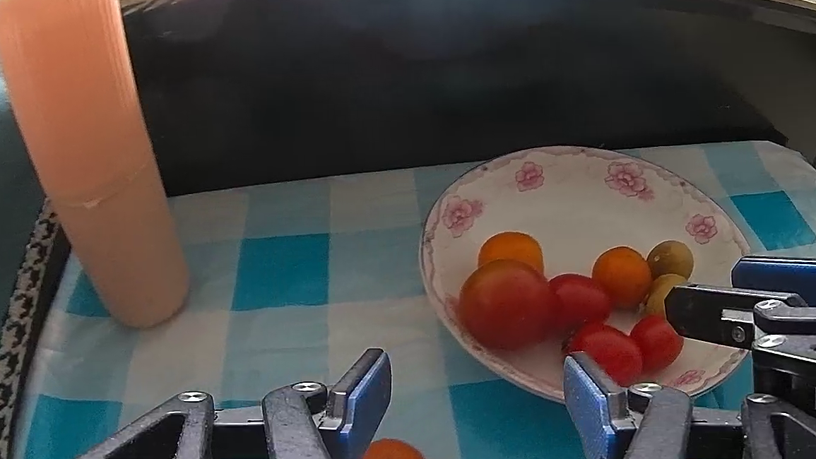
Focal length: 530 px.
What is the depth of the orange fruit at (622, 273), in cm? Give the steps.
Actual size ≈ 3.1 cm
Endpoints: (605, 252), (643, 298)
Size in the image = sqrt((643 - 605)^2 + (298 - 252)^2) = 60 px
Distance = focal length * actual size / size in the image = 530 * 3.1 / 60 = 27.4 cm
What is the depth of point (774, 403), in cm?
9.1
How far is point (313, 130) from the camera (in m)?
0.320
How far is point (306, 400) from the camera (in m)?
0.102
